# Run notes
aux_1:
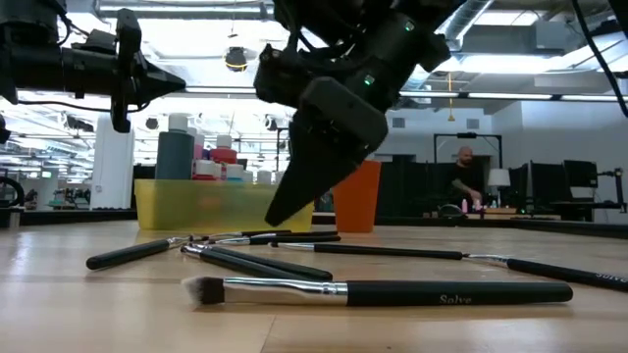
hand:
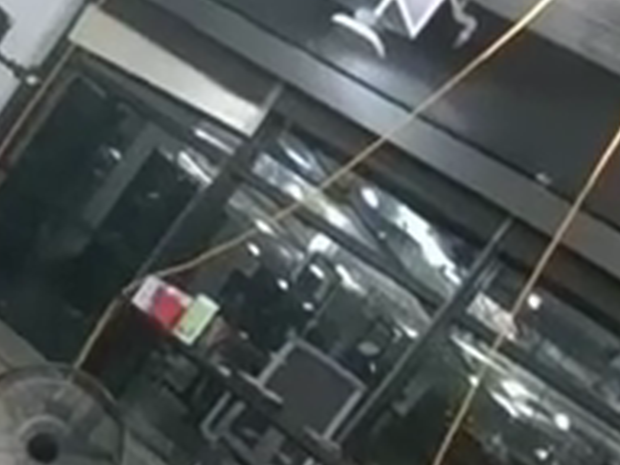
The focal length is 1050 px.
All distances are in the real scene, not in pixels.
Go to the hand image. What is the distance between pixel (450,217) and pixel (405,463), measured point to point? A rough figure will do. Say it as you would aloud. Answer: one hundred three centimetres
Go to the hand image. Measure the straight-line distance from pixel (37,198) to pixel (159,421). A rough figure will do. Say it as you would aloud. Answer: one hundred twenty-eight centimetres
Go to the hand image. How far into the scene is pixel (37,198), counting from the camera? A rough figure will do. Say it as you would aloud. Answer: four hundred ninety-two centimetres
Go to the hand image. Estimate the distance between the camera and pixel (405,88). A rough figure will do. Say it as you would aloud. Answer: four hundred seventy centimetres
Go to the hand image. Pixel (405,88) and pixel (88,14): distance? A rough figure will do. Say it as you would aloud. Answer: one hundred fifty-six centimetres
